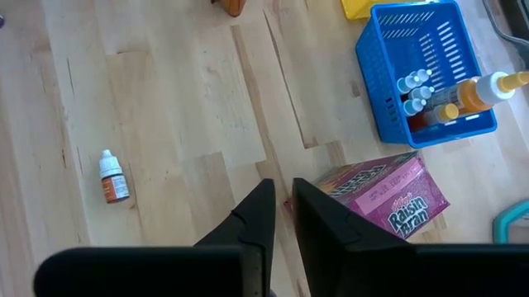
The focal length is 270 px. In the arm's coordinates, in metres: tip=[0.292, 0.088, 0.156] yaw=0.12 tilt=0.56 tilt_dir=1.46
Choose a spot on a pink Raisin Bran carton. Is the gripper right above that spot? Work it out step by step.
Pink Raisin Bran carton: at (386, 189)
Going straight down, the gripper lands at: (250, 195)
Error right in the image ≈ 0.074 m
Error up in the image ≈ 0.003 m
Image right, in the arm's axes = (cos(yaw), sin(yaw)) = (cos(0.12), sin(0.12)) = (0.993, 0.120)
Image up, in the arm's axes = (-sin(yaw), cos(yaw)) = (-0.120, 0.993)
Move = error right * image right + error up * image up = 0.074 * (0.993, 0.120) + 0.003 * (-0.120, 0.993) = (0.073, 0.012) m
Target = tip + move = (0.292, 0.088) + (0.073, 0.012) = (0.365, 0.100) m
Length of the move = sqrt(0.073^2 + 0.012^2) = 0.074 m
Lined up (within 0.02 m)? 0.074 >= 0.02, so no
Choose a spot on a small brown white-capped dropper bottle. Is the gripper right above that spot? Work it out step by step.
Small brown white-capped dropper bottle: at (111, 172)
Going straight down, the gripper lands at: (250, 195)
Error right in the image ≈ -0.125 m
Error up in the image ≈ 0.020 m
Image right, in the arm's axes = (cos(yaw), sin(yaw)) = (cos(0.12), sin(0.12)) = (0.993, 0.120)
Image up, in the arm's axes = (-sin(yaw), cos(yaw)) = (-0.120, 0.993)
Move = error right * image right + error up * image up = -0.125 * (0.993, 0.120) + 0.020 * (-0.120, 0.993) = (-0.127, 0.005) m
Target = tip + move = (0.292, 0.088) + (-0.127, 0.005) = (0.165, 0.093) m
Length of the move = sqrt((-0.127)^2 + 0.005^2) = 0.127 m
Lined up (within 0.02 m)? 0.127 >= 0.02, so no
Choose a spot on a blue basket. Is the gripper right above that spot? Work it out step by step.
Blue basket: at (414, 40)
Going straight down, the gripper lands at: (250, 195)
Error right in the image ≈ 0.207 m
Error up in the image ≈ 0.195 m
Image right, in the arm's axes = (cos(yaw), sin(yaw)) = (cos(0.12), sin(0.12)) = (0.993, 0.120)
Image up, in the arm's axes = (-sin(yaw), cos(yaw)) = (-0.120, 0.993)
Move = error right * image right + error up * image up = 0.207 * (0.993, 0.120) + 0.195 * (-0.120, 0.993) = (0.182, 0.218) m
Target = tip + move = (0.292, 0.088) + (0.182, 0.218) = (0.474, 0.306) m
Length of the move = sqrt(0.182^2 + 0.218^2) = 0.284 m
Lined up (within 0.02 m)? 0.284 >= 0.02, so no
